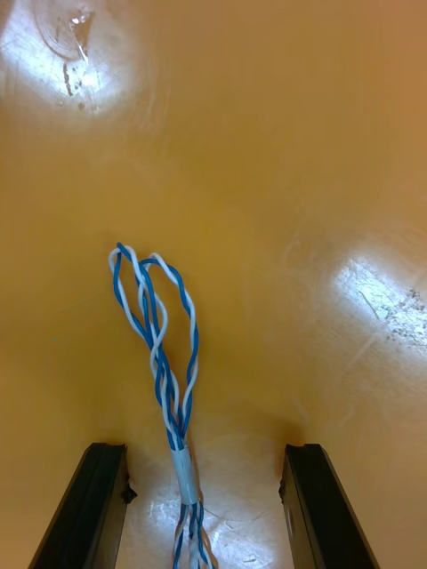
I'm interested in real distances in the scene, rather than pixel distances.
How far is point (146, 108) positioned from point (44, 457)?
0.103m

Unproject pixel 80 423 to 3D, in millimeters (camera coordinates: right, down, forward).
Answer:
(-37, 41, 103)

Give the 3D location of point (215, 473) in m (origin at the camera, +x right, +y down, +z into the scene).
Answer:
(0.003, 0.058, 0.108)

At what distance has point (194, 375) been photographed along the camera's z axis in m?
0.100

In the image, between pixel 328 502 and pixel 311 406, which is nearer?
pixel 328 502

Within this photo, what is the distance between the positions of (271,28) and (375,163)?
0.042 meters

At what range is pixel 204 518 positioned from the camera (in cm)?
11.1

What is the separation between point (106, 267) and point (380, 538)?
0.126 m

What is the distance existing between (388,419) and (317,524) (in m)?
0.046

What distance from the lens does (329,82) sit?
0.280 feet

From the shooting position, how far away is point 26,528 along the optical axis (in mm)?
110

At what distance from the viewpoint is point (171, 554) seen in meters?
0.114

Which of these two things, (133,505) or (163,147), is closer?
(163,147)

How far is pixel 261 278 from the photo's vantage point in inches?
3.74

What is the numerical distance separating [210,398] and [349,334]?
1.73 inches

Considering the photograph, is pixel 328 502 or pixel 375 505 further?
pixel 375 505

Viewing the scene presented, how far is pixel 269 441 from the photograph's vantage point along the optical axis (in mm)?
106

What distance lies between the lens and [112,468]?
92 millimetres

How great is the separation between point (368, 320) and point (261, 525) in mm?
75

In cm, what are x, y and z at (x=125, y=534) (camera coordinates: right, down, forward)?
(-2.6, 8.1, 11.3)

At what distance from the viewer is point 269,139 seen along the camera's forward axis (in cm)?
8.8
